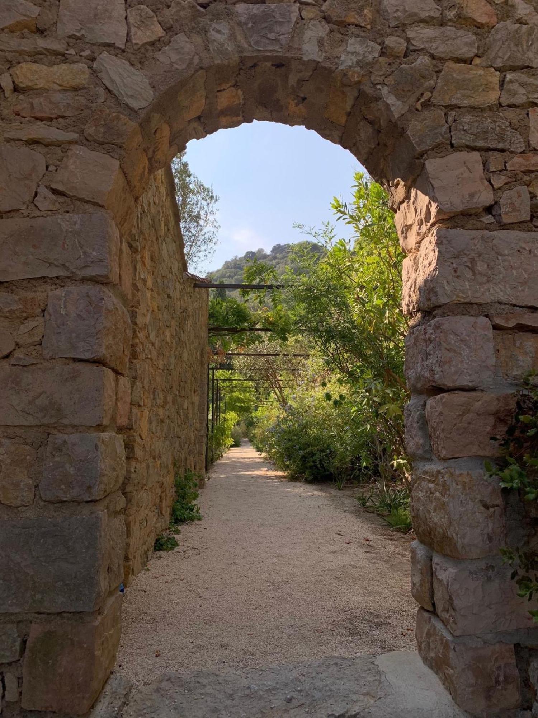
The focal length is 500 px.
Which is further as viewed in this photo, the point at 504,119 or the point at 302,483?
the point at 302,483

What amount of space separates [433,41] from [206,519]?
443 centimetres

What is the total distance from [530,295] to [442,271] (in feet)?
1.25

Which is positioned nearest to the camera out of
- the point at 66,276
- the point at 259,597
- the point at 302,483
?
the point at 66,276

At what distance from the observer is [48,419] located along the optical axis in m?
1.90

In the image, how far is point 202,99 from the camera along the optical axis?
2285 millimetres

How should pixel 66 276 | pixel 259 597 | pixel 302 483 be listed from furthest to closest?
pixel 302 483, pixel 259 597, pixel 66 276

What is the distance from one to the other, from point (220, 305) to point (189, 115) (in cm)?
575

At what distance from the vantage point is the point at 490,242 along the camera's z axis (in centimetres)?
206

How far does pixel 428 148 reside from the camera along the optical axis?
2111 mm

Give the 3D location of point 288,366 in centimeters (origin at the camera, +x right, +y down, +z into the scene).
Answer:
(47, 18, 1170)

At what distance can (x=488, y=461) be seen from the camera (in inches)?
73.7

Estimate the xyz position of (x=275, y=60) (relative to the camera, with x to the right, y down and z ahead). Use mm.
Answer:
(29, -1292, 2148)

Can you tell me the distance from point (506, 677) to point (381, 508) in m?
3.56

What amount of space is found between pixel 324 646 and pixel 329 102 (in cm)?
253

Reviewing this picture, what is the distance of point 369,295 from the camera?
444 centimetres

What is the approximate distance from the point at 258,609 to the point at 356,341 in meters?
2.80

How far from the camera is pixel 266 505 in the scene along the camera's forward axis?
5.86 meters

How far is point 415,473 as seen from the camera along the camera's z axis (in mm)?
2164

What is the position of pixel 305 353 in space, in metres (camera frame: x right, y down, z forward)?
(0.79, -0.11, 10.86)

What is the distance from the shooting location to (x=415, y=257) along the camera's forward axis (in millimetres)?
2340

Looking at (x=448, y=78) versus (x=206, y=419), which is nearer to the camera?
(x=448, y=78)

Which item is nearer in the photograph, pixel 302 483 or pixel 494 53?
pixel 494 53
